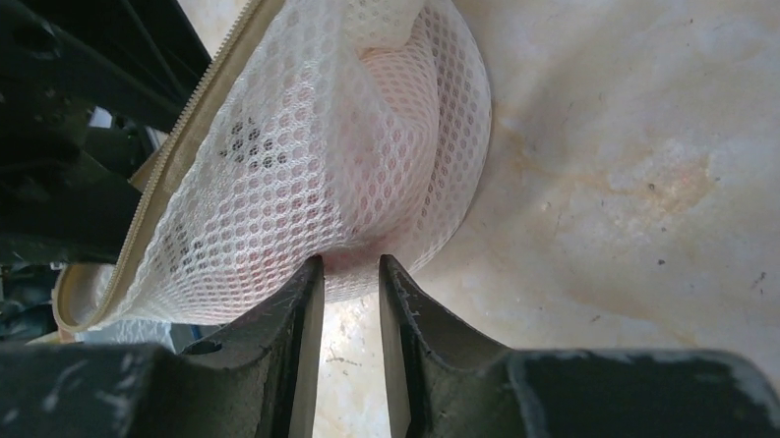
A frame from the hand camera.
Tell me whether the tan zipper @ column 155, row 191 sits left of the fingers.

Yes

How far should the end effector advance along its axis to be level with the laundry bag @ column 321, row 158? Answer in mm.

Roughly 6 millimetres.

